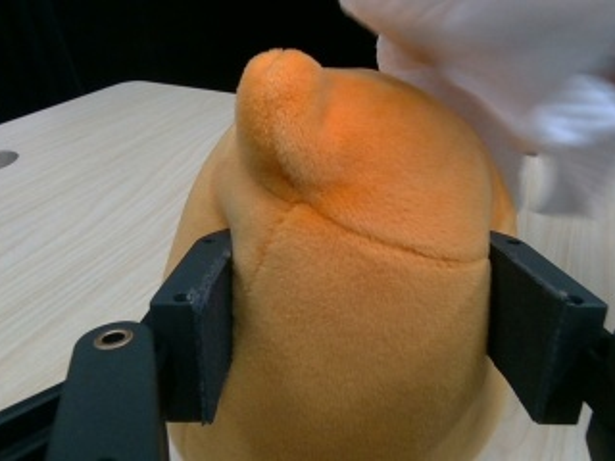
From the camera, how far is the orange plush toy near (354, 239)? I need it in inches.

2.9 inches

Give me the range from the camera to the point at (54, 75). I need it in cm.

208.3 centimetres

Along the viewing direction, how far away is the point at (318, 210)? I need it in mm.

75 millimetres

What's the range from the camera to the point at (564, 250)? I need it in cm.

25.4 centimetres

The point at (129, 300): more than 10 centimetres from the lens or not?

yes

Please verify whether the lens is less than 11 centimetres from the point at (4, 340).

no

